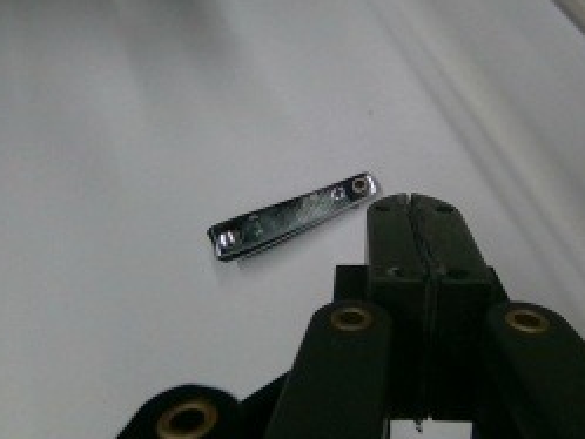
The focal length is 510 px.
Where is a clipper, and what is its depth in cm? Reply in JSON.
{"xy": [292, 217], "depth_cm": 17.2}
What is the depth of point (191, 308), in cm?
17.2
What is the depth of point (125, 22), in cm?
24.1
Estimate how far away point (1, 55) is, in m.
0.25
